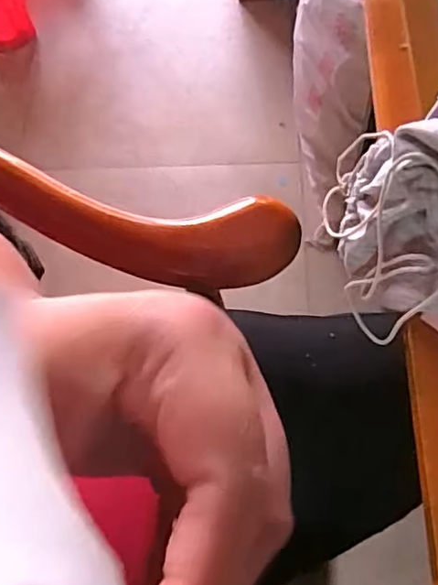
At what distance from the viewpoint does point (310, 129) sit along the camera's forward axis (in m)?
1.057

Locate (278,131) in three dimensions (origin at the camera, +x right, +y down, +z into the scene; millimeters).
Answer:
(131, -328, 1234)

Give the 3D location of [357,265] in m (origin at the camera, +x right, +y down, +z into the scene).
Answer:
(0.077, -0.013, 0.311)

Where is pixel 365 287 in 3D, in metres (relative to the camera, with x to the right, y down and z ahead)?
(0.079, -0.002, 0.304)

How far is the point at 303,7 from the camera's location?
983 mm

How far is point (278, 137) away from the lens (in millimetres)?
1233

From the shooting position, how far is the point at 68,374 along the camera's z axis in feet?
0.435

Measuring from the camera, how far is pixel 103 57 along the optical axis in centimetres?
146.4

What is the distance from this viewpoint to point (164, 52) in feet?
4.590

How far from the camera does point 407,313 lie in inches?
10.99

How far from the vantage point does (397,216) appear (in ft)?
0.951

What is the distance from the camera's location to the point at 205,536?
0.378 ft
